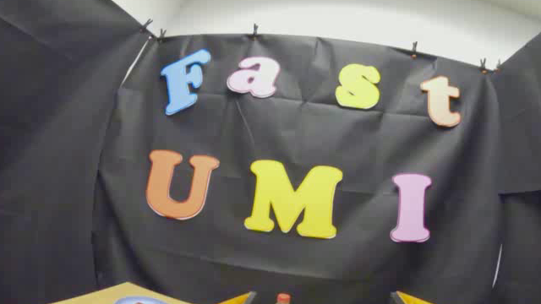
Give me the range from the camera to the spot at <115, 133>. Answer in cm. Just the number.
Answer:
113.3
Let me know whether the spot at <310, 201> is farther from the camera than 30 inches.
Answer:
Yes.
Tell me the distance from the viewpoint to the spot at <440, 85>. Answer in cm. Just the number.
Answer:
103.4
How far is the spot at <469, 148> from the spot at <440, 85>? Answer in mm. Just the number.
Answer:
361
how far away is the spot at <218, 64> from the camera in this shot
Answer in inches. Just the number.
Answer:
49.3
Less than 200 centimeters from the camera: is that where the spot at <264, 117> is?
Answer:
Yes.
